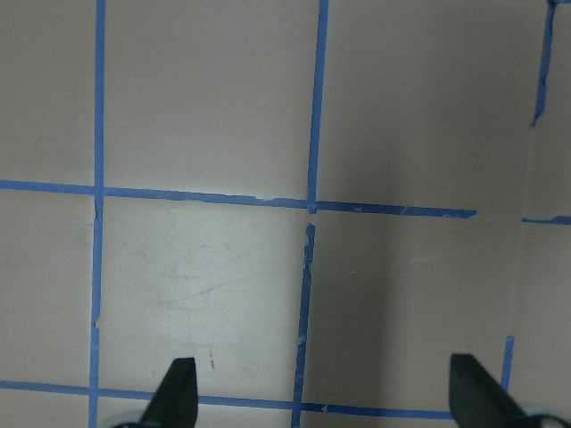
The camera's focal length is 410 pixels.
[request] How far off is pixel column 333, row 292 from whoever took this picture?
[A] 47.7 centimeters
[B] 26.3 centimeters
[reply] A
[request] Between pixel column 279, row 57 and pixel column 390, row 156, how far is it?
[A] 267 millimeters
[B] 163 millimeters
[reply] B
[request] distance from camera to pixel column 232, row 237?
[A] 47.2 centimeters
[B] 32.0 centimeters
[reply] A
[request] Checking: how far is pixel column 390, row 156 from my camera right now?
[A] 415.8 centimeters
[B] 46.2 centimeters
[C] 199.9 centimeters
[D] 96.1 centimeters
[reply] B
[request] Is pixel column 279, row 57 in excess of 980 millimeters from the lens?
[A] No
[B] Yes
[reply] A
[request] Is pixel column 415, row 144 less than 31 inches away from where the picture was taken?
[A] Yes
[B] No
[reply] A
